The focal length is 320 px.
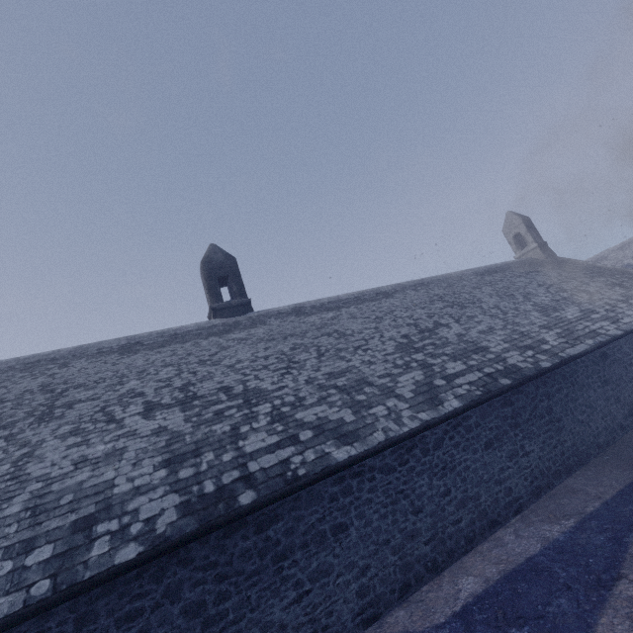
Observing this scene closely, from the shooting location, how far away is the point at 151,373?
1029cm

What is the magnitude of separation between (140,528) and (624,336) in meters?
16.8

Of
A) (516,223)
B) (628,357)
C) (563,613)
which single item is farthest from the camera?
(516,223)

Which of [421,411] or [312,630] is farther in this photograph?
[421,411]

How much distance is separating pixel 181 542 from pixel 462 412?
275 inches

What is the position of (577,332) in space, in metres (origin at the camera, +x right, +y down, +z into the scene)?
(10.20, 0.64, 12.39)

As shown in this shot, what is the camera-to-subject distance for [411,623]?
578cm

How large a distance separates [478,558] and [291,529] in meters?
4.24

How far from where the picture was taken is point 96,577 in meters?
4.91

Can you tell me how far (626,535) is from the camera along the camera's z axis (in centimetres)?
604

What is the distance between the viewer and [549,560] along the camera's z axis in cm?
612

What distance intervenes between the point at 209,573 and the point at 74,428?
5.05 meters

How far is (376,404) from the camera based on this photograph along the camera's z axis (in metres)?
8.66

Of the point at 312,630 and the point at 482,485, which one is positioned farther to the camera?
the point at 482,485

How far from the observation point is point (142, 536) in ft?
18.0

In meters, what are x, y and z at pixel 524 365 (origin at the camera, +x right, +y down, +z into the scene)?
(6.77, 1.59, 10.29)

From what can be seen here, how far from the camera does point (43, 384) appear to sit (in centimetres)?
977

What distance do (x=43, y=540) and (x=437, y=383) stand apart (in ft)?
30.9

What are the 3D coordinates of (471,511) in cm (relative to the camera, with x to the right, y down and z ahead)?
(373, 471, 764)

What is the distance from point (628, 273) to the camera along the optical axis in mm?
19609

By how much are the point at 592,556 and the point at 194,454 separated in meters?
8.04

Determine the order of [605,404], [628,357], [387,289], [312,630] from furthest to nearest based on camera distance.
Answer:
1. [387,289]
2. [628,357]
3. [605,404]
4. [312,630]
